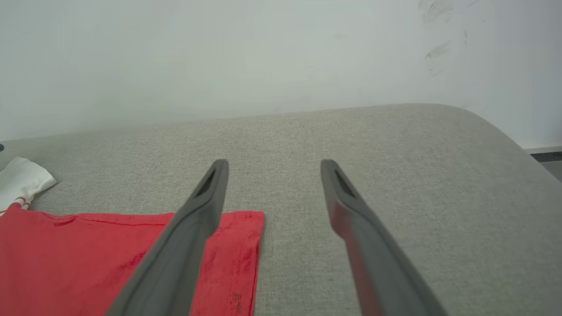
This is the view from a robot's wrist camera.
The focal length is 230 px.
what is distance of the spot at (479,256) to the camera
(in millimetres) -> Roughly 189 mm from the viewpoint.
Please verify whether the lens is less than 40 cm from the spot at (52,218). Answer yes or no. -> Yes
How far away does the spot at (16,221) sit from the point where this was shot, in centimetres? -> Somewhere near 23.1 cm.
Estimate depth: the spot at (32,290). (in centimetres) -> The spot at (32,290) sits about 18.0 cm away.
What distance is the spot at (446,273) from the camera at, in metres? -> Its depth is about 0.181 m.
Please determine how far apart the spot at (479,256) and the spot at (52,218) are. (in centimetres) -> The distance is about 41.2 cm.
